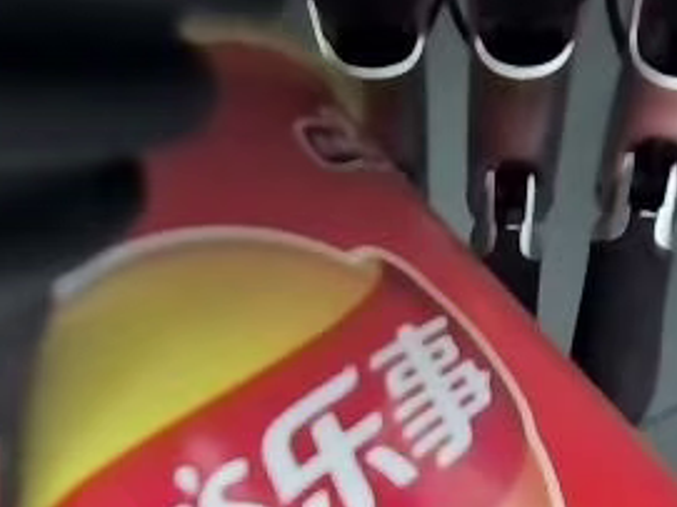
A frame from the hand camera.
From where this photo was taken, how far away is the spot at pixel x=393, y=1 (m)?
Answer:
Close to 0.098 metres.
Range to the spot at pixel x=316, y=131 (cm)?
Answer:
Depth: 9.5 centimetres.
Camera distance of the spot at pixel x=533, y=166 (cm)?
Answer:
12.7 centimetres, roughly.
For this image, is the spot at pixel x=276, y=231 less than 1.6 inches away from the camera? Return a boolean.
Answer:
False
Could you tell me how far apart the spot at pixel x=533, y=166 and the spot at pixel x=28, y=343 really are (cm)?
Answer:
Approximately 8.5 centimetres.
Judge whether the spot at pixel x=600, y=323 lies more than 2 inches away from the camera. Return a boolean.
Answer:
True
